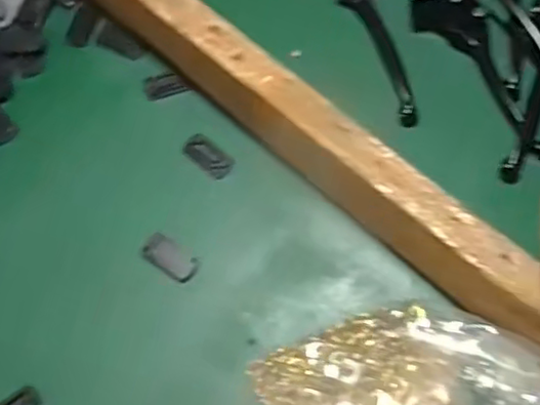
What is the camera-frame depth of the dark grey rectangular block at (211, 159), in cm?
58.9
